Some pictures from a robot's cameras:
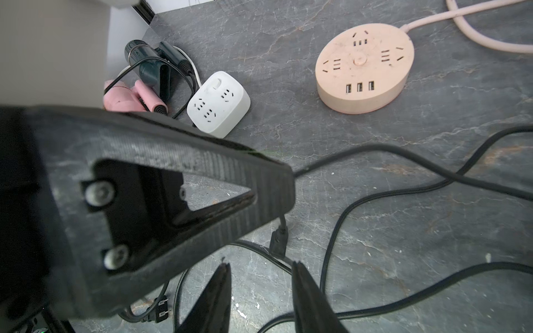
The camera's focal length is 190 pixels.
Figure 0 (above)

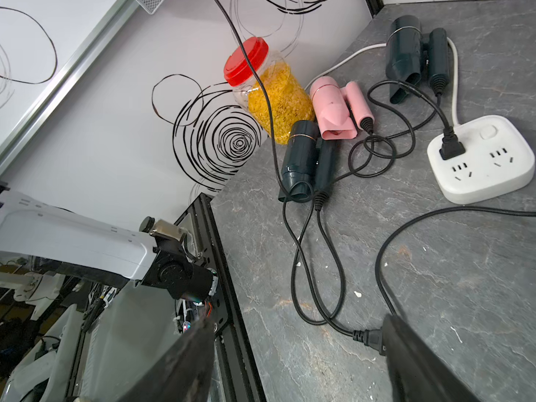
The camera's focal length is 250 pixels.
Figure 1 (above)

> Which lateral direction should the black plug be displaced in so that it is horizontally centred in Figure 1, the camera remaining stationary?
Left.
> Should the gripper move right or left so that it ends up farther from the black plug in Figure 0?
Right.
